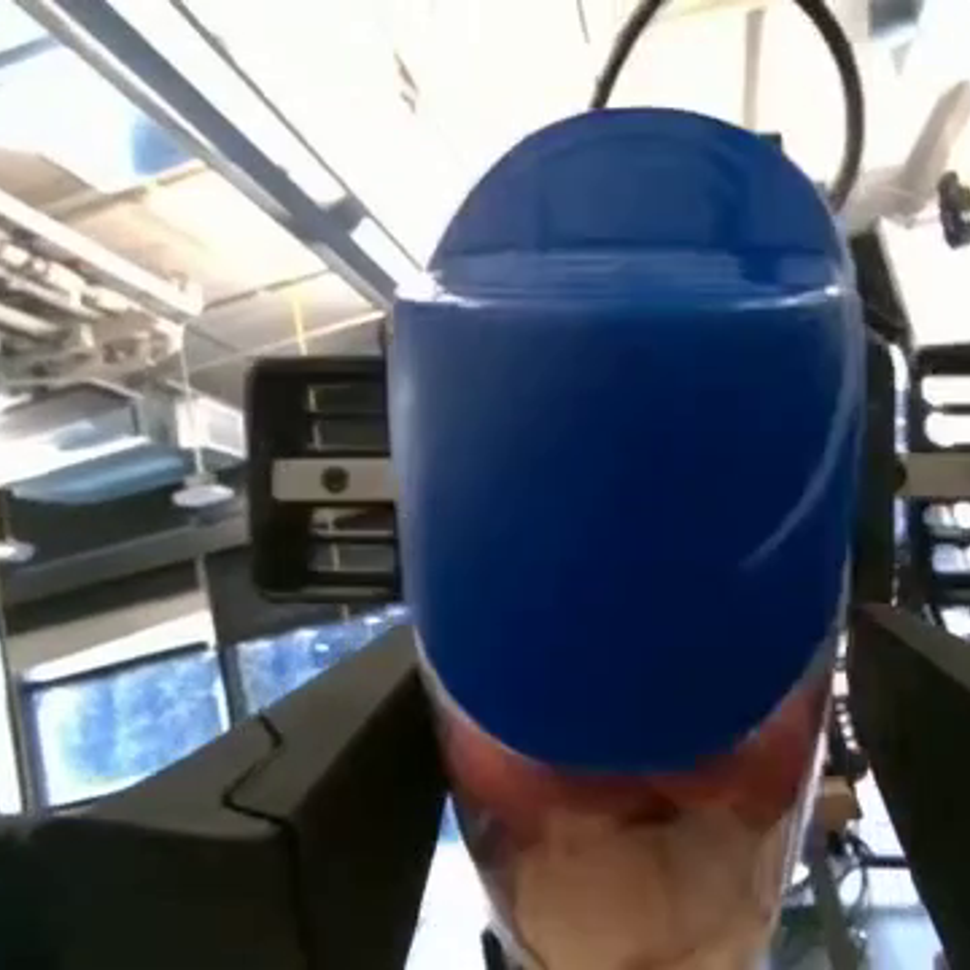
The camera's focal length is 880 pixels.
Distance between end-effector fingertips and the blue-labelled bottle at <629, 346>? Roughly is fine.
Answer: approximately 0.05 m
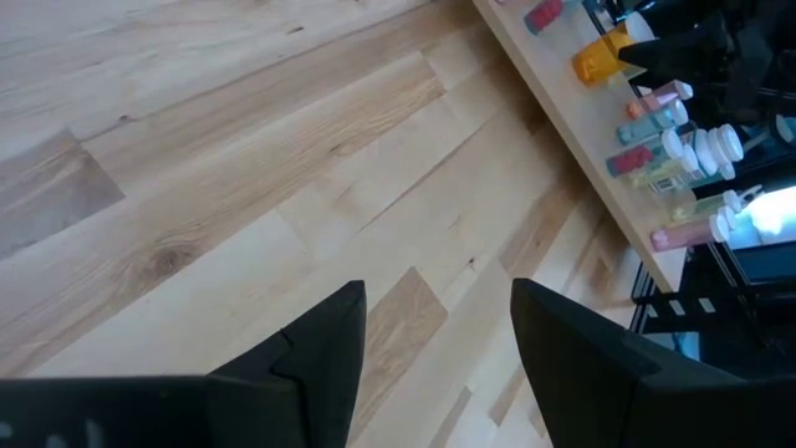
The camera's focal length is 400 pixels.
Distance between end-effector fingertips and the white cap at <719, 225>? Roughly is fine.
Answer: approximately 0.40 m
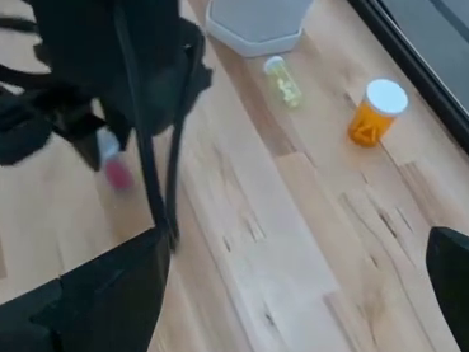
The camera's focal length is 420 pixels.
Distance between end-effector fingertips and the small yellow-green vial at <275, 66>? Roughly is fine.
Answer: approximately 0.40 m
